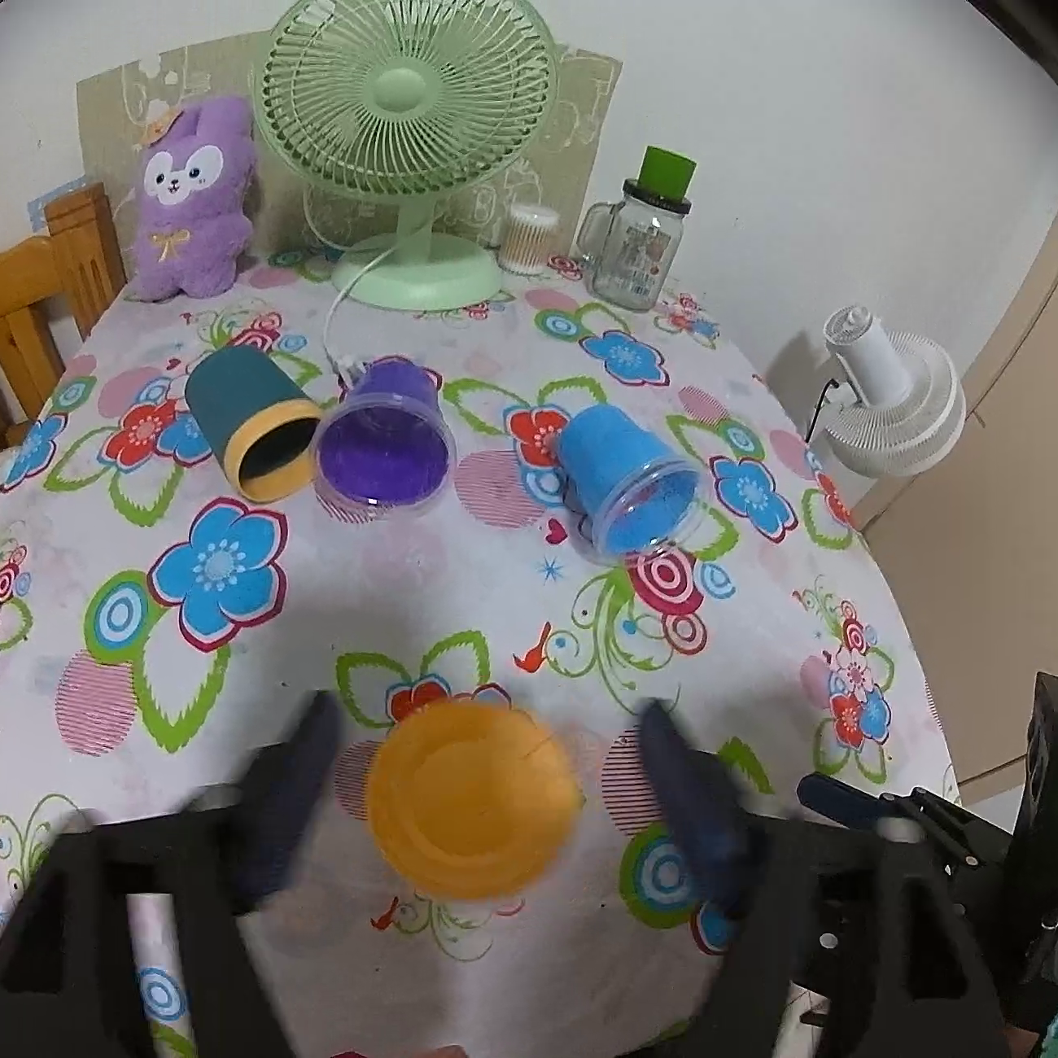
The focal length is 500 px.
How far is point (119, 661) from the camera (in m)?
0.214
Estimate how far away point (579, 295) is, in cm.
48.4
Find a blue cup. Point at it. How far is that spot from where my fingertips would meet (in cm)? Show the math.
Where the fingertips would meet: at (483, 699), depth ≈ 13.1 cm
Blue cup: at (593, 446), depth ≈ 27.5 cm
Ahead = object depth - fingertip depth = 27.5 - 13.1 = 14.4 cm
Right of the fingertips ≈ 6.3 cm
Down from the fingertips ≈ -10.4 cm
Distance = √(ahead² + right² + down²) = √(14.4² + 6.3² + (-10.4)²) = 18.8 cm
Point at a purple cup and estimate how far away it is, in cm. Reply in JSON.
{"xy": [386, 449], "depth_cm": 31.1}
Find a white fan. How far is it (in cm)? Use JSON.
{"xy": [874, 435], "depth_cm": 58.7}
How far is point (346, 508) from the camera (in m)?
0.287
